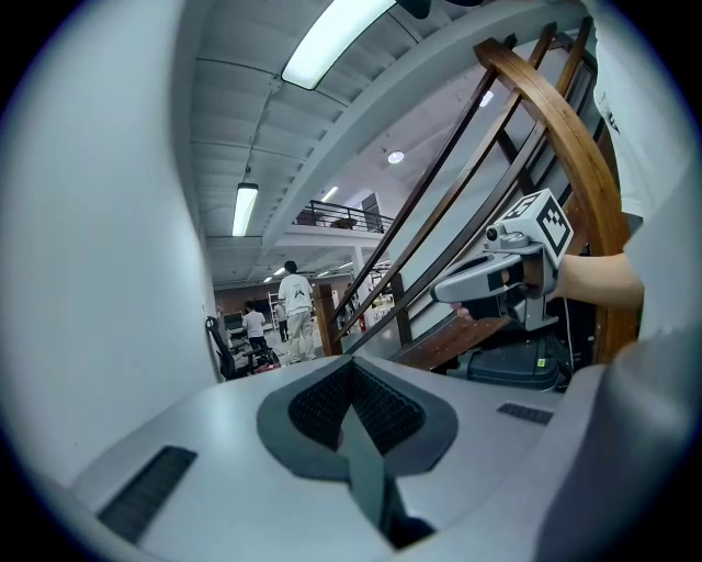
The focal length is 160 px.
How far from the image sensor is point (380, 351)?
9.520 feet

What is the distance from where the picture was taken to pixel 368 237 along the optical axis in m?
5.233

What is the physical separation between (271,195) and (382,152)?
3.538 m

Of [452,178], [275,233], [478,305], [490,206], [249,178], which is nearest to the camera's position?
[478,305]

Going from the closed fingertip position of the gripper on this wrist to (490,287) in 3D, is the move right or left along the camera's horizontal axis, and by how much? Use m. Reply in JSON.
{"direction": "right", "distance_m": 0.137}

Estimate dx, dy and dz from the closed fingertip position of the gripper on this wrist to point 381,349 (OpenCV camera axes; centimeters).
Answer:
(57.8, 130.8, 284.7)

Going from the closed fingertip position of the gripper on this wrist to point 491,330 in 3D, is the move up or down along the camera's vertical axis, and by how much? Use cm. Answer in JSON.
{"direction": "down", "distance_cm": 22.9}

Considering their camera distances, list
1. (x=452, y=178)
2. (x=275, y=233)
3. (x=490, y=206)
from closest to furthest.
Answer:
(x=490, y=206) < (x=452, y=178) < (x=275, y=233)

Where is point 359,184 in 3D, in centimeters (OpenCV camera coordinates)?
(26.8, -277.4, 454.3)

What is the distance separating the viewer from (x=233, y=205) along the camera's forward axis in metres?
1.975

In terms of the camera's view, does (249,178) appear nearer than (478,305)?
No

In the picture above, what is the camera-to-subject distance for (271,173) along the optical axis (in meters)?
1.622

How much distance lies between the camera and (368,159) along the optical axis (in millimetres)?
3962

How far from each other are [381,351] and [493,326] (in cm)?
246.7

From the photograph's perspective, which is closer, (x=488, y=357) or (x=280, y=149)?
(x=488, y=357)

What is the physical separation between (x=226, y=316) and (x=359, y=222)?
5700 mm

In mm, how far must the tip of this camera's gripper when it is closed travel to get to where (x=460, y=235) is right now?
881

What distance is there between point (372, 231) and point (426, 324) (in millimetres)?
4014

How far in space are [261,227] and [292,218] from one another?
969 mm

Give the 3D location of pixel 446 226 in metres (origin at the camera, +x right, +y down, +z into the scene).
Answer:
(1.368, -0.726, 2.090)

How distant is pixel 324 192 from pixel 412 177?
9.118ft

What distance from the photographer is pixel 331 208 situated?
483.5 centimetres

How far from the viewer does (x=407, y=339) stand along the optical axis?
103.54 inches

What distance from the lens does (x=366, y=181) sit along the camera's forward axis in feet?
14.743

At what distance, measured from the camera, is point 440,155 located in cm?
72.1

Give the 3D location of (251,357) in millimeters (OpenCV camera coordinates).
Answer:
(-1273, 1029, 1834)

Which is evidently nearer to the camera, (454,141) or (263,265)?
(454,141)
